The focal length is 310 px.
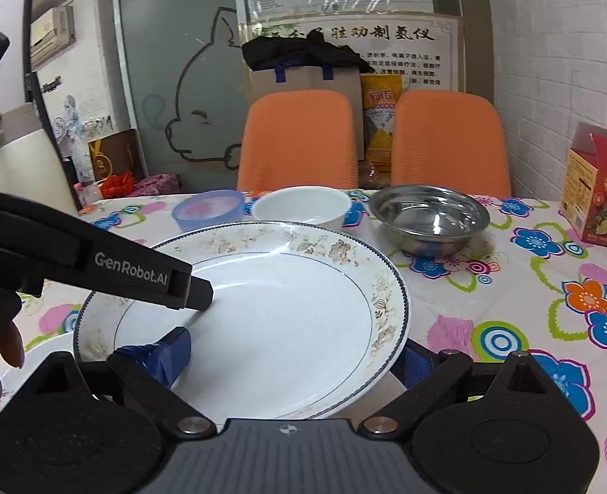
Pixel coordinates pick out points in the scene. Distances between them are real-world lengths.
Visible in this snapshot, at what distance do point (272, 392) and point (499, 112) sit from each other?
4.619 ft

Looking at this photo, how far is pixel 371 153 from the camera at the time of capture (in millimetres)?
1203

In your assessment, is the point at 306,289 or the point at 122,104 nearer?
the point at 306,289

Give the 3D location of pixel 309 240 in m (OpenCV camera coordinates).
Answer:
(0.004, -0.004, 0.207)

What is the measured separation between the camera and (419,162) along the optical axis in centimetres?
86.3

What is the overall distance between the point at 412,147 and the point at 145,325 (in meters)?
0.875

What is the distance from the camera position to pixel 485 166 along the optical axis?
2.683 feet

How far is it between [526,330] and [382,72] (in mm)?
1260

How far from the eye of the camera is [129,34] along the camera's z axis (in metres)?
1.259

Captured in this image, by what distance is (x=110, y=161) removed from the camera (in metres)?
1.436

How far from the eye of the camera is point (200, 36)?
124.6 cm

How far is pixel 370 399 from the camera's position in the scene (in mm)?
195

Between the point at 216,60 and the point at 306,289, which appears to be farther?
the point at 216,60

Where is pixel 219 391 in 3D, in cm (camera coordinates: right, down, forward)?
(-3.7, 6.4, 12.8)

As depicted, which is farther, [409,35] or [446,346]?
[409,35]

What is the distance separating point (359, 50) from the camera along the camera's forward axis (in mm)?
1155

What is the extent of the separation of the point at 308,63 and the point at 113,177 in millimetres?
1100

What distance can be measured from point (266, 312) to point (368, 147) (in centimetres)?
114.7

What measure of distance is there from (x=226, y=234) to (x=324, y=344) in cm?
10.5

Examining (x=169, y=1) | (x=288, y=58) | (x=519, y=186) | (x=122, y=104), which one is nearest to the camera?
(x=519, y=186)

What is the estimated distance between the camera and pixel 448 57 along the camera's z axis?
107.9 centimetres

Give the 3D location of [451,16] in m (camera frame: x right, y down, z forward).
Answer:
(0.626, -0.955, 0.965)

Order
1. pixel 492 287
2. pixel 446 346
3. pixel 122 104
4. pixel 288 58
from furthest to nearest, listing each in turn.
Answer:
pixel 122 104
pixel 288 58
pixel 492 287
pixel 446 346
